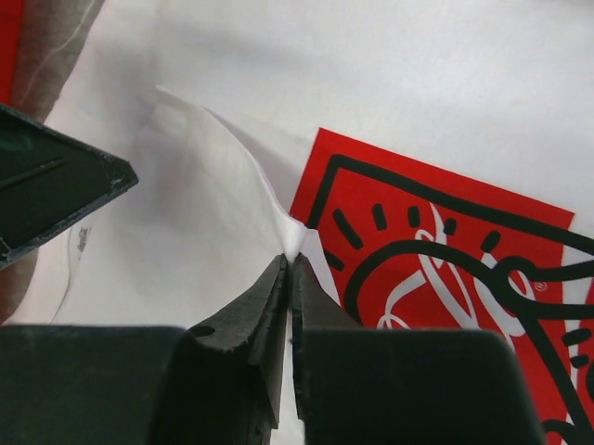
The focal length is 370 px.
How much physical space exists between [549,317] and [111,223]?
25.9 cm

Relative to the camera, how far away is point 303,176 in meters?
0.20

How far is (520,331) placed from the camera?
183 mm

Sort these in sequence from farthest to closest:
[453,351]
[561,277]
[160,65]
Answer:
[160,65] > [561,277] > [453,351]

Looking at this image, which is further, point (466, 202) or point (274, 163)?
point (274, 163)

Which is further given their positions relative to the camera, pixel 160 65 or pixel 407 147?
pixel 160 65

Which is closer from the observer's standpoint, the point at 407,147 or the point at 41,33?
the point at 407,147

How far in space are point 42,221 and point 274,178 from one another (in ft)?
0.36

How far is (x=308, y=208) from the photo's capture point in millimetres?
203

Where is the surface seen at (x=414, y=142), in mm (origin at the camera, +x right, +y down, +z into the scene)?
(56, -40, 186)

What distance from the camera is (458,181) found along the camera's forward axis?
0.18 metres

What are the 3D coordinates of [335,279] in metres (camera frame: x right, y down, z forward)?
(0.017, 0.033, 0.204)

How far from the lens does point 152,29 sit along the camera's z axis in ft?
0.71

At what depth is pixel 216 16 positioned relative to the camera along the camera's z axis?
20.6 centimetres

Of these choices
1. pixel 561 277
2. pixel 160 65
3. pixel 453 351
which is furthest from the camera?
pixel 160 65

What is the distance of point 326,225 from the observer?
0.663 feet

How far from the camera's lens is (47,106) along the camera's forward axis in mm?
242

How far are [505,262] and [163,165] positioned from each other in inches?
7.84

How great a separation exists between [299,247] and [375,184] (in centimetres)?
6.6

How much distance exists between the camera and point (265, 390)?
0.222ft

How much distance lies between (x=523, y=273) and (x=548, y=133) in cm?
6.8

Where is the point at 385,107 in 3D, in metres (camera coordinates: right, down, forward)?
(0.042, -0.059, 0.188)

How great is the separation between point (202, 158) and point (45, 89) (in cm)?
12.6
